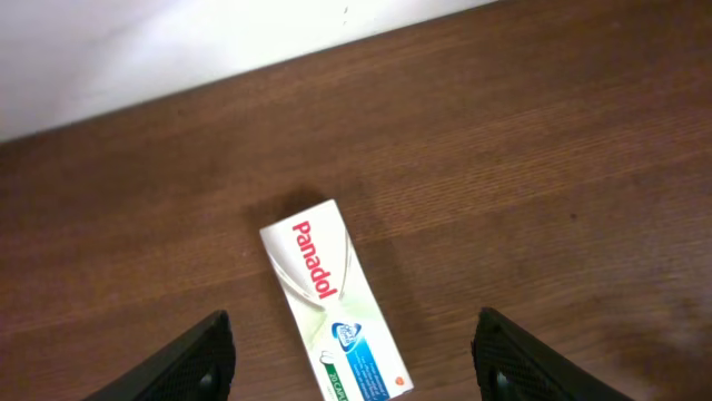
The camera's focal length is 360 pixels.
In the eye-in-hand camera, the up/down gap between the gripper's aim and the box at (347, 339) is 0.09 m down.
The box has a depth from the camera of 0.21 m.
